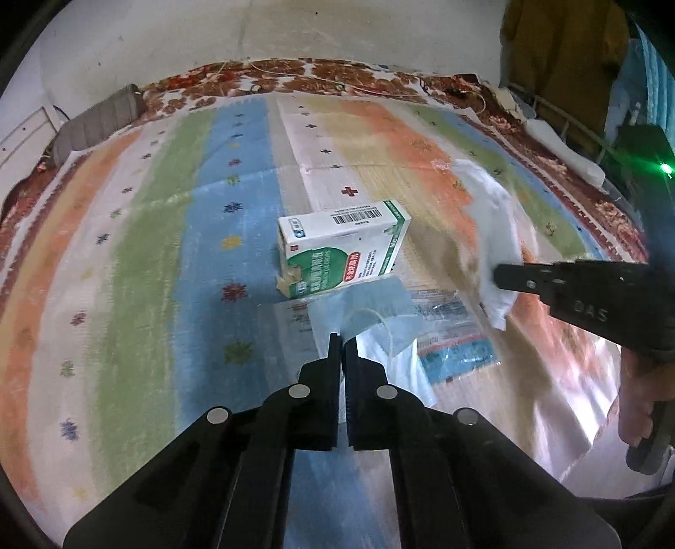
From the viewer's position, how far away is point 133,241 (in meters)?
0.229

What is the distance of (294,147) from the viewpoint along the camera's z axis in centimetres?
36.8

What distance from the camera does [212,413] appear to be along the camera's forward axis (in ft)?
0.213

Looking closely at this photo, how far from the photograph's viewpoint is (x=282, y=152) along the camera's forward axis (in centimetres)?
35.6

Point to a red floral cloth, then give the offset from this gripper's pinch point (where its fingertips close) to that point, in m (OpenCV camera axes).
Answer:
(295, 76), offset (-0.152, -0.695, 0.514)

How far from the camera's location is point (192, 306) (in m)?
0.194

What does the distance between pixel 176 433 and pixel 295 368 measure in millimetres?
104

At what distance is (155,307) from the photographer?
0.187 meters

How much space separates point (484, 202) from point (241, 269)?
20.8 cm

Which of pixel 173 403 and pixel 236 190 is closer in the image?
pixel 173 403

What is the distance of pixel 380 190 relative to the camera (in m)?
0.318

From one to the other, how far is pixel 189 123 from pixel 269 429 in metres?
0.642

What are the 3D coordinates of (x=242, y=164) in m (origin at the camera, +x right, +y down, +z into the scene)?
(-0.144, -0.166, 0.330)

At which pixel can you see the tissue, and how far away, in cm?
(491, 236), 16.8 cm

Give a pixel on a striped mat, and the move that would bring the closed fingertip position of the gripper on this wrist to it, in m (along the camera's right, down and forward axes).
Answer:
(168,253), offset (-0.180, -0.062, 0.095)

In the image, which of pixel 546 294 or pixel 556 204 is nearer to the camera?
pixel 546 294

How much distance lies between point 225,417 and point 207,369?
0.398 ft

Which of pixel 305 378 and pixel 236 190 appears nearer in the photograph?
pixel 305 378

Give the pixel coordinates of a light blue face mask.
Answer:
(367, 310)

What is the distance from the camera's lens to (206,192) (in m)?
0.288

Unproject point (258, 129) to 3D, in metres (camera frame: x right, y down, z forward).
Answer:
(-0.157, -0.284, 0.413)
